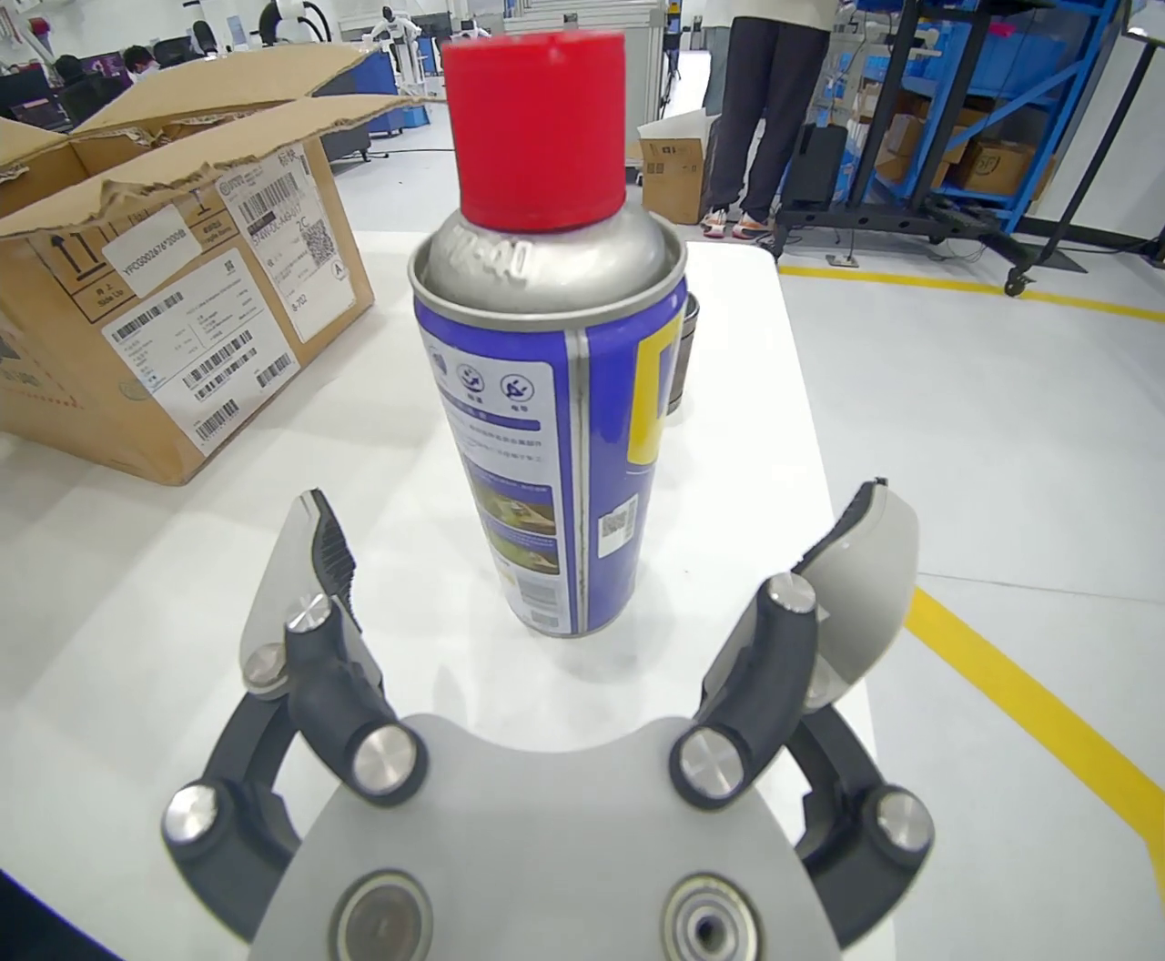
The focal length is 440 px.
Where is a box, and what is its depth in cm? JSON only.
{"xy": [176, 285], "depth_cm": 23.7}
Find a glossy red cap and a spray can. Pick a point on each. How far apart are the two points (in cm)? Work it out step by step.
Glossy red cap: pixel (535, 105), depth ≈ 6.9 cm
Spray can: pixel (552, 291), depth ≈ 8.3 cm
Gap across the image ≈ 2.6 cm
Depth gap = 8.3 - 6.9 = 1.4 cm
Straight-line distance = √(gap across the image² + depth gap²) = √(2.6² + 1.4²) = 3.0 cm
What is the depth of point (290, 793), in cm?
15.7
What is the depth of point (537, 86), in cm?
6.7
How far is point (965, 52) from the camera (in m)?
1.388
